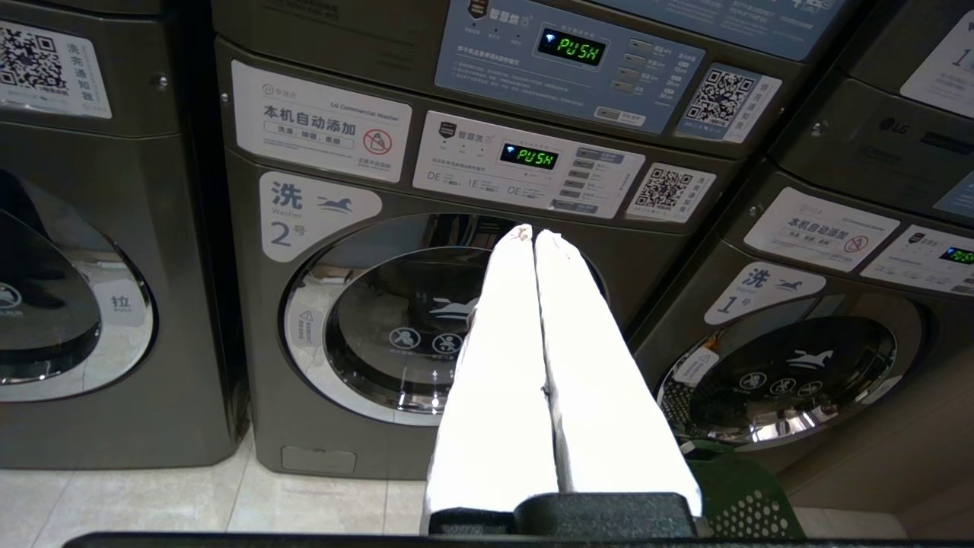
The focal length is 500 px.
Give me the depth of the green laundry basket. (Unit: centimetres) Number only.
119.8
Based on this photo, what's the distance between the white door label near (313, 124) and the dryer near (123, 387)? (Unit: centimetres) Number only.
65.3
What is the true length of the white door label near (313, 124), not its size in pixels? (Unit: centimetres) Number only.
18.8
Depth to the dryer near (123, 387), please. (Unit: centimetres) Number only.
87.1
